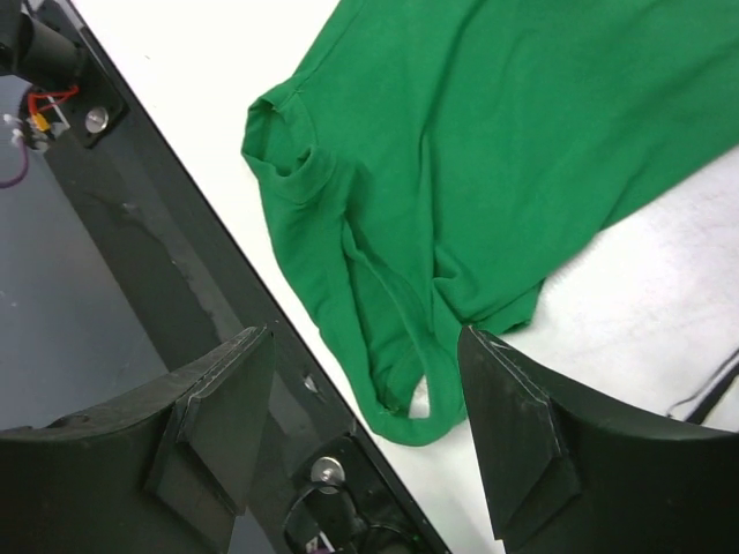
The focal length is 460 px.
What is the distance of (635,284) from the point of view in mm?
326

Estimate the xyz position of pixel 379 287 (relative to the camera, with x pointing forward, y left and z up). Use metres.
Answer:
(0.380, -0.010, -0.010)

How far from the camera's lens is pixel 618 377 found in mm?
324

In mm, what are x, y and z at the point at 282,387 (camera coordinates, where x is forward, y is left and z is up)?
(407, 76, -100)

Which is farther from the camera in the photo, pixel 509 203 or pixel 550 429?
pixel 509 203

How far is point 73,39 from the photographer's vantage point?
0.515 m

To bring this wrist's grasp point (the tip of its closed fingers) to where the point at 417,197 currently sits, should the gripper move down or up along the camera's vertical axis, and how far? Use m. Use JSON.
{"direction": "up", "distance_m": 0.083}

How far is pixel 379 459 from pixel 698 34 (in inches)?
15.56

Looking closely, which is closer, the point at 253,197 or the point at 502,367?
the point at 502,367

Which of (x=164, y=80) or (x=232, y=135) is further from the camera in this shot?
(x=164, y=80)

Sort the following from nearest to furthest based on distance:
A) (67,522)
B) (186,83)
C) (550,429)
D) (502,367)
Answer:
(67,522)
(550,429)
(502,367)
(186,83)

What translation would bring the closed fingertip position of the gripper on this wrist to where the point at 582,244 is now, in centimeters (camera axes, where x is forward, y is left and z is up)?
(17.5, -15.7, 4.1)

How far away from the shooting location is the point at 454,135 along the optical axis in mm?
371

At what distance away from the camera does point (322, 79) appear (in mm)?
411

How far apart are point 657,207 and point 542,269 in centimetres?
9.6

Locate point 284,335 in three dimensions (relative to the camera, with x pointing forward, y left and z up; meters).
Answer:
(0.411, 0.074, -0.054)

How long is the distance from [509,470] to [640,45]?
0.354 m

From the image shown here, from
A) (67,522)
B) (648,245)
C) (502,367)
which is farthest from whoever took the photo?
(648,245)

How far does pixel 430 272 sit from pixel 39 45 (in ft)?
1.496

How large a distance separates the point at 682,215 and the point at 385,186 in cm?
22.3

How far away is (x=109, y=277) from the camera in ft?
1.577

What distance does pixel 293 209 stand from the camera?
367mm

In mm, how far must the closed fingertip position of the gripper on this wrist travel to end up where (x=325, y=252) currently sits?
243

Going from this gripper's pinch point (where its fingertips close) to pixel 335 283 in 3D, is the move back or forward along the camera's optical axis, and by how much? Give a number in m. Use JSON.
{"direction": "forward", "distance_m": 0.238}

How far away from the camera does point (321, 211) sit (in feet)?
1.220

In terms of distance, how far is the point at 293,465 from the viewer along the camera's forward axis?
1.295 feet

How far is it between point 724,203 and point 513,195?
0.142 metres
